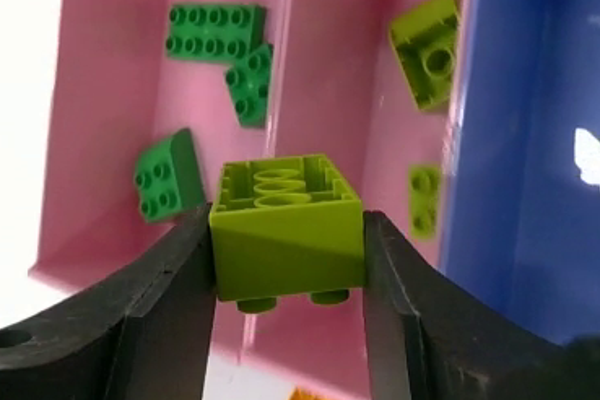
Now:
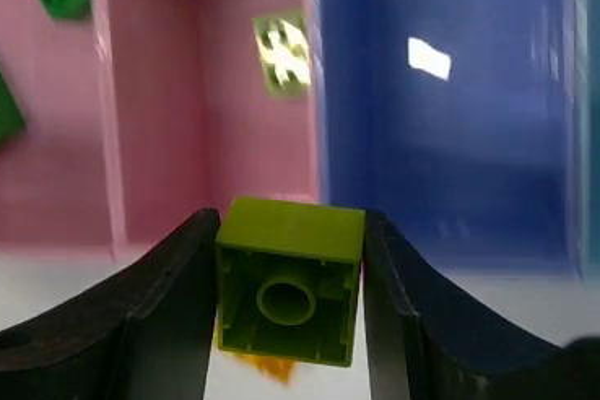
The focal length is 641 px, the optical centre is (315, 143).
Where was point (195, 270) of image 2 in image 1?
on the gripper
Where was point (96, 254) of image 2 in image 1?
[227, 351]
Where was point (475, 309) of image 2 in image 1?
on the gripper
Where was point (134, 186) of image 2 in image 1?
hidden
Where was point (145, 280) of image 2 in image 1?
on the gripper
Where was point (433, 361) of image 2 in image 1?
on the gripper
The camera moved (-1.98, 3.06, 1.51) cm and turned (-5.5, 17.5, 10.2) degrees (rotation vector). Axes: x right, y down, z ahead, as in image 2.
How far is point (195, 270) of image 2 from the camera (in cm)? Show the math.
Match in image 1: it moves with the camera, so can't triangulate
Depth by eye ~ 11.6 cm
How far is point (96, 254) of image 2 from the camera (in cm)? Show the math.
Match in image 1: (227, 351)
Lens distortion: small
Corrected for the turn = (227, 351) rotated by (5.5, -17.5, -10.2) degrees = (55, 330)
Shift in y = 330 - 254 = 76 px
Pixels from centre = 330 - 143 = 187 px
Depth = (focal length * move down - pixels from centre * move ahead) / shift = (641 * 3.06 - 187 * 1.51) / 76 = (1961.46 - 282.37) / 76 = 1679.09 / 76 = 22.1 cm
